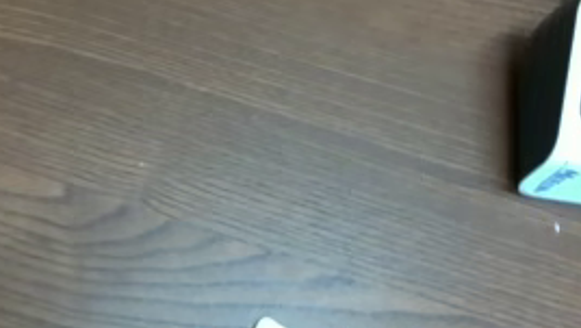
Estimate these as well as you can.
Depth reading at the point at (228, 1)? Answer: 0.487 m
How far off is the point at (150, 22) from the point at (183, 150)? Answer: 0.093 m
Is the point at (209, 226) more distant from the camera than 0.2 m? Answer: yep
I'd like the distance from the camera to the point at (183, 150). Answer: 0.446 m
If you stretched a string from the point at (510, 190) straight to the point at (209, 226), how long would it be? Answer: 0.203 m
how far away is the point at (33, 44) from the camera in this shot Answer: 0.440 m
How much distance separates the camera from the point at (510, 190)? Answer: 0.499 m
